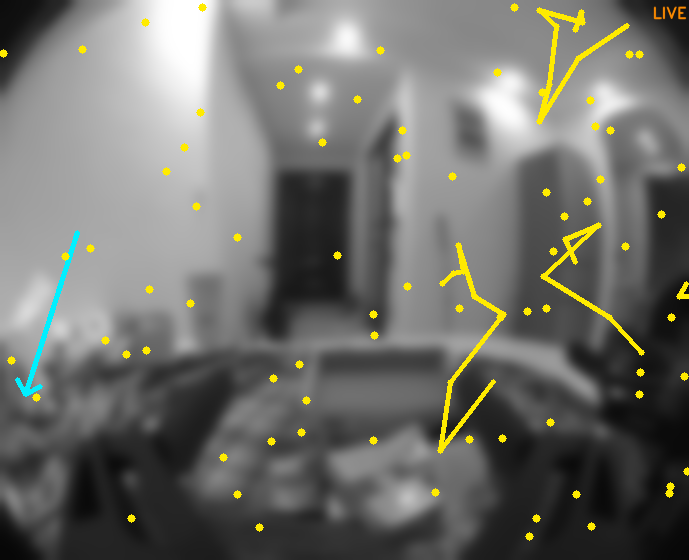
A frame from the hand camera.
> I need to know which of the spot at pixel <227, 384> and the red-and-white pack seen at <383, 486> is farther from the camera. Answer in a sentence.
Out of the spot at pixel <227, 384> and the red-and-white pack seen at <383, 486>, the one further from the camera is the red-and-white pack seen at <383, 486>.
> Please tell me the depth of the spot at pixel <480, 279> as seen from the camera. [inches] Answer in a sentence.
From the look of it, the spot at pixel <480, 279> is 67.5 inches from the camera.
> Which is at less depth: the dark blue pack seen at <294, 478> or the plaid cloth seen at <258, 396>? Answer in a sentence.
Of the two, the dark blue pack seen at <294, 478> and the plaid cloth seen at <258, 396>, the one nearest the camera is the dark blue pack.
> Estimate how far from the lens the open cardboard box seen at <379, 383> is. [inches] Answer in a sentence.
In this image, the depth of the open cardboard box seen at <379, 383> is roughly 16.1 inches.
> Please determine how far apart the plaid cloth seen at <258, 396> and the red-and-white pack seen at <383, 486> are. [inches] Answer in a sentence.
Measured in 3D, the distance from the plaid cloth seen at <258, 396> to the red-and-white pack seen at <383, 486> is 10.3 inches.
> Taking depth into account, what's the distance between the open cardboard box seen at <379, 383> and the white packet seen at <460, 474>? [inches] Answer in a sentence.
distance from the open cardboard box seen at <379, 383> to the white packet seen at <460, 474> is roughly 9.9 inches
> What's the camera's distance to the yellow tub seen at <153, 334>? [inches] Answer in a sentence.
The camera sees the yellow tub seen at <153, 334> at a depth of 15.1 inches.
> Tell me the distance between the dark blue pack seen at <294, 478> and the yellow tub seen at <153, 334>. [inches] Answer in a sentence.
Measured in 3D, the distance from the dark blue pack seen at <294, 478> to the yellow tub seen at <153, 334> is 14.5 inches.
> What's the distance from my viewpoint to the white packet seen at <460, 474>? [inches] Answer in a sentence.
Along the camera's viewing axis, the white packet seen at <460, 474> is 6.3 inches out.
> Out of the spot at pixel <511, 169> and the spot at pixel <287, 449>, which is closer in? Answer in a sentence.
In the depth comparison of the spot at pixel <511, 169> and the spot at pixel <287, 449>, the closer one is the spot at pixel <287, 449>.
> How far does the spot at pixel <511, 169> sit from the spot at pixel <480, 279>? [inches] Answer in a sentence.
The segment joining the spot at pixel <480, 279> and the spot at pixel <511, 169> has a length of 37.2 inches.
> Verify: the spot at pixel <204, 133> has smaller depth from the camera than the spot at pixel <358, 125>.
yes
